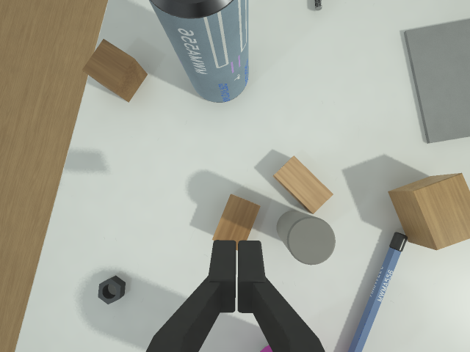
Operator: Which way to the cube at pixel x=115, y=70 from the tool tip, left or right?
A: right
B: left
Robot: B: left
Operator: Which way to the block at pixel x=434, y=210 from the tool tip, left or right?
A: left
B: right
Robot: B: right
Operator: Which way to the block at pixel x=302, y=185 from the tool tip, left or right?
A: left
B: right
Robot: B: right
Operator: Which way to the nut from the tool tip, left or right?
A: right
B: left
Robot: B: left
